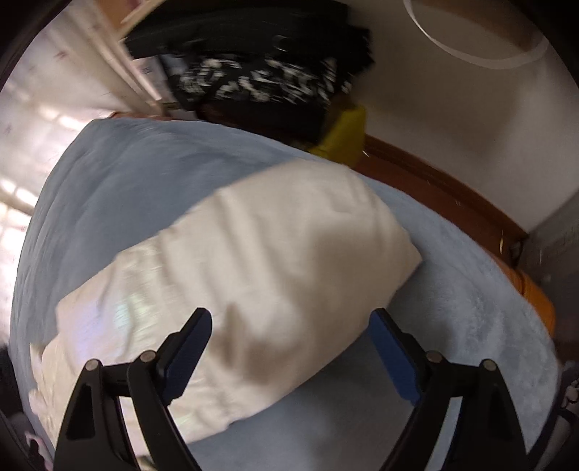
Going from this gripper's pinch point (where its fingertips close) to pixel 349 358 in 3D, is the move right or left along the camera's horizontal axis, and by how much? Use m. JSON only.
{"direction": "right", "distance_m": 0.038}

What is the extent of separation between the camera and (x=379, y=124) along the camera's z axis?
0.694m

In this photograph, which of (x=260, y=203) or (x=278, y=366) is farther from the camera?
(x=260, y=203)

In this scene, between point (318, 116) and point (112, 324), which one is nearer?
point (112, 324)

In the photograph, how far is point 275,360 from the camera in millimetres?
122

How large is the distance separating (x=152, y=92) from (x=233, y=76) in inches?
29.15

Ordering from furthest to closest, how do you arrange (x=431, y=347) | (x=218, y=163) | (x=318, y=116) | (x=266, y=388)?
1. (x=318, y=116)
2. (x=218, y=163)
3. (x=431, y=347)
4. (x=266, y=388)

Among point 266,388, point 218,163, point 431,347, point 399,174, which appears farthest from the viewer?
point 399,174

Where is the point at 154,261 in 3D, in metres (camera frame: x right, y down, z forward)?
(-0.114, 0.010, 0.160)

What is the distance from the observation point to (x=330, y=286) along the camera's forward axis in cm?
13.5

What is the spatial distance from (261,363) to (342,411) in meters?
0.066

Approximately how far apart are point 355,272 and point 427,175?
0.864 metres

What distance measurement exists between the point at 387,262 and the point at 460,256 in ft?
0.312

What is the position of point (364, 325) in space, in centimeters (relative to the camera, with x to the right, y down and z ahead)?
(5.0, 5.1, 13.7)

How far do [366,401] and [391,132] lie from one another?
0.863 meters

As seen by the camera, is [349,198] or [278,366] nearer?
[278,366]

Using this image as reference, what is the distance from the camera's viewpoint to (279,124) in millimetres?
518

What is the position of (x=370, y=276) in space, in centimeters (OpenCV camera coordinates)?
(5.3, 1.9, 14.1)

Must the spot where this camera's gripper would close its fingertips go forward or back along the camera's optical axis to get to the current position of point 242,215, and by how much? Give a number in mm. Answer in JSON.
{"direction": "forward", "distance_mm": 29}

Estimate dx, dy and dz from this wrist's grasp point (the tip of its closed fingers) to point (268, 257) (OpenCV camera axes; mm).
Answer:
(-15, -31, 15)

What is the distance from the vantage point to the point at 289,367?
121 millimetres

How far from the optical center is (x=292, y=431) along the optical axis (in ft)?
0.378

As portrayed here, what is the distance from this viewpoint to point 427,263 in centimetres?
16.7

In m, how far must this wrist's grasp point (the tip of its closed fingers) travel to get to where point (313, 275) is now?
0.025

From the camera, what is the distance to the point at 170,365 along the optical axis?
0.063m

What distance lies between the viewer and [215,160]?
0.756ft

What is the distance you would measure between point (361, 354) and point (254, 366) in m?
0.070
